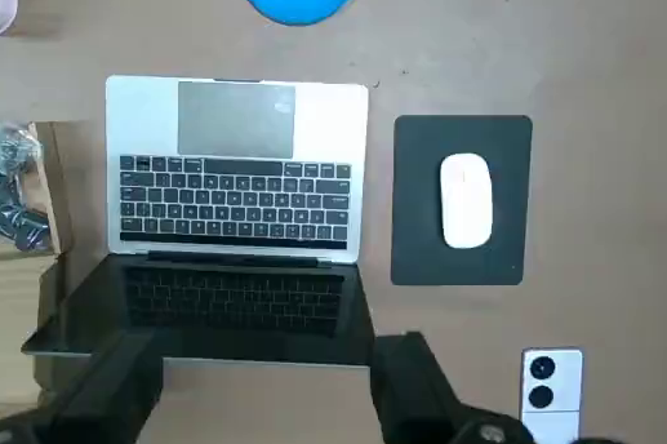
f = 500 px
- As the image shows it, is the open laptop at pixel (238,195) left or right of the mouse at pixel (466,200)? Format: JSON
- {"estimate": "left"}
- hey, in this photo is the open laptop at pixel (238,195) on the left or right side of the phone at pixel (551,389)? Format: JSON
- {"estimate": "left"}
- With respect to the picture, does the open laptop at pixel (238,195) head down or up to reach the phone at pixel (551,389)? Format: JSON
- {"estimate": "down"}
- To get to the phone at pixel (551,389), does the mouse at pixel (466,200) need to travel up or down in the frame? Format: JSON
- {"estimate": "down"}
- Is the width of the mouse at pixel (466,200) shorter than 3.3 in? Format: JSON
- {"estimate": true}
